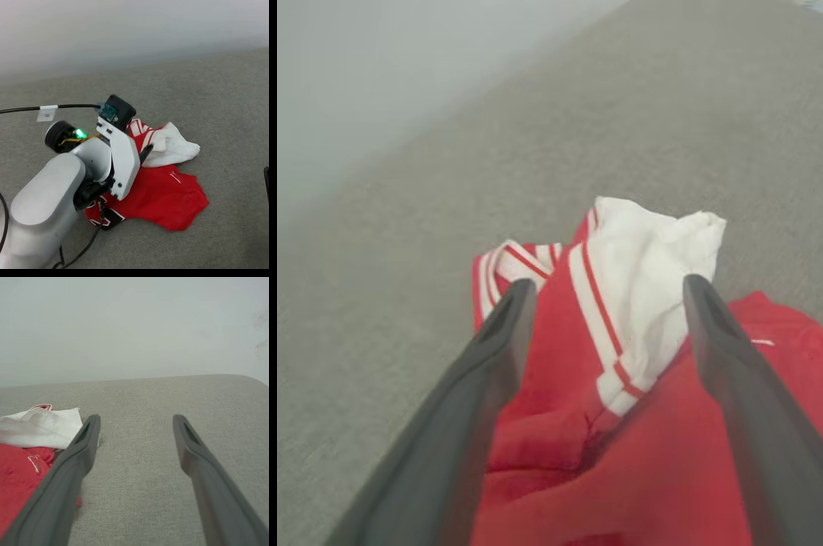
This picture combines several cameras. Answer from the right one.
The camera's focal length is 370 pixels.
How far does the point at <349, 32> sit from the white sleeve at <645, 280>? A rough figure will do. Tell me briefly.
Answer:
Best guess: 16 inches.
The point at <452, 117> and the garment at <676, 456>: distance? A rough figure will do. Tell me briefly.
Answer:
I'd say 13 inches.
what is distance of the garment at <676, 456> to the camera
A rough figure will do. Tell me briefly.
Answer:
That's 5 inches.
